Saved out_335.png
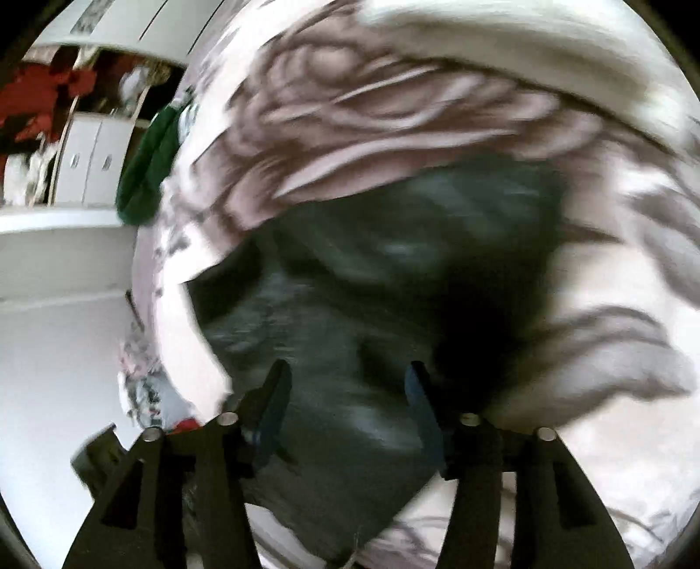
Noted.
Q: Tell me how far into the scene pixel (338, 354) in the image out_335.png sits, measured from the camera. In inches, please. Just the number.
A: 7.8
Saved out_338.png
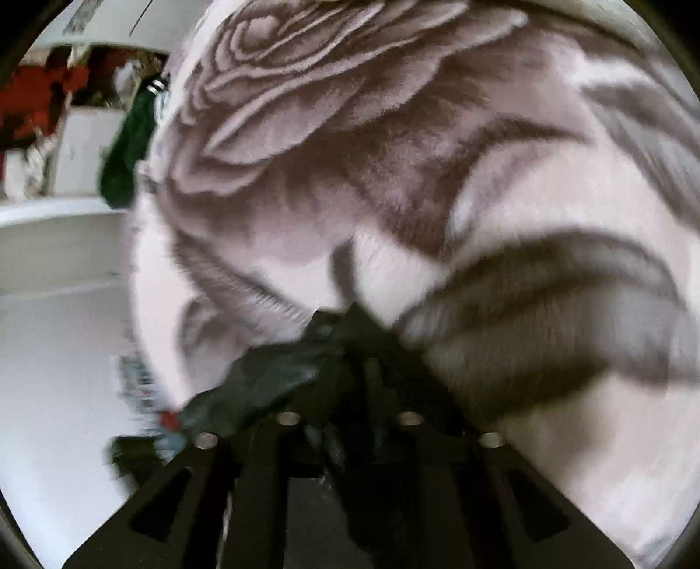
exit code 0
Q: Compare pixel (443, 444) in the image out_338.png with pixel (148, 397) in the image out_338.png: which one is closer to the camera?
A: pixel (443, 444) in the image out_338.png
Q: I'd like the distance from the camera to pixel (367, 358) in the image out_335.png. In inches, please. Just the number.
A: 7.4
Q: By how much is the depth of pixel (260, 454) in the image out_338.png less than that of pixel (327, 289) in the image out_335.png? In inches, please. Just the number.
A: 5.4
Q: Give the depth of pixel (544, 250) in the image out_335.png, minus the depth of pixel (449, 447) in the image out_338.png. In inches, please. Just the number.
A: 2.2
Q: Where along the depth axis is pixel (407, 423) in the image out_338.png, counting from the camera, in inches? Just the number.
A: 3.3
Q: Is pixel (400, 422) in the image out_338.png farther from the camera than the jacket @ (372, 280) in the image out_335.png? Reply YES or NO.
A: NO
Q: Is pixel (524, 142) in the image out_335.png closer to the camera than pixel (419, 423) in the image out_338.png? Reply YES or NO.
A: NO
